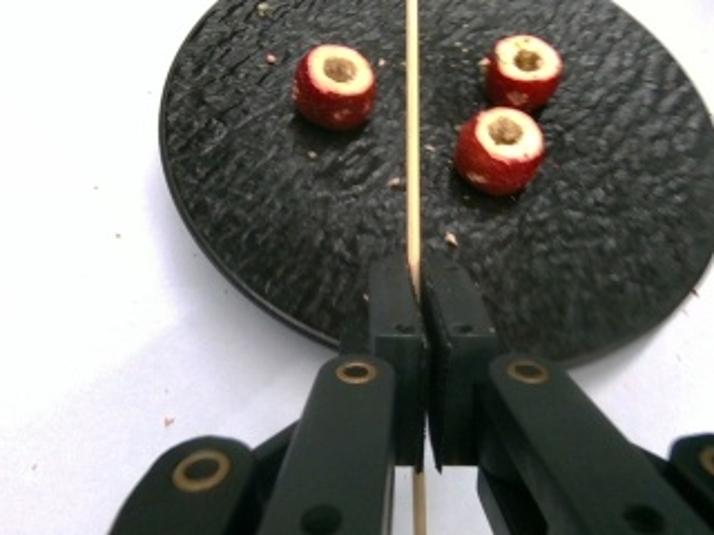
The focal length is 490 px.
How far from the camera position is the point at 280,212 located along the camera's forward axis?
163 millimetres

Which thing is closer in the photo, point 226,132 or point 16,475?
point 16,475

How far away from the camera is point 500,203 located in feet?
0.583

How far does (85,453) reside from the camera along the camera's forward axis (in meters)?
0.140

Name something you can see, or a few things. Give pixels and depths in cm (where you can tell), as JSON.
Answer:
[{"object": "skewer", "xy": [413, 134]}, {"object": "plate", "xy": [605, 224], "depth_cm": 17.2}]

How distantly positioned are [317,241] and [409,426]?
89 mm

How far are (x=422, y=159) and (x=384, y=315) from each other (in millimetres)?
114

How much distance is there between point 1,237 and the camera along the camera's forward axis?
16.9 centimetres

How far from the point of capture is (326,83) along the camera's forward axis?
0.172m

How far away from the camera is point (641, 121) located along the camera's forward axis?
192mm

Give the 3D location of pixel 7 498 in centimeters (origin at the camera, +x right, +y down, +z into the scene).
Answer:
(-9.6, 6.4, 13.4)

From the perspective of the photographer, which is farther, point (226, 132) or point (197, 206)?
point (226, 132)

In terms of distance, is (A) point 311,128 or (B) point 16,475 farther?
(A) point 311,128

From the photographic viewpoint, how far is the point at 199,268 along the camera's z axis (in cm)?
16.8

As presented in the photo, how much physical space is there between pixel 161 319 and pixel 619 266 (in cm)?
15.3

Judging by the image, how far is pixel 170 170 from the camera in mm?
158

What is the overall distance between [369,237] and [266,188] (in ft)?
0.129

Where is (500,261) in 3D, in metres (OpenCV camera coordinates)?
(0.049, -0.002, 0.164)
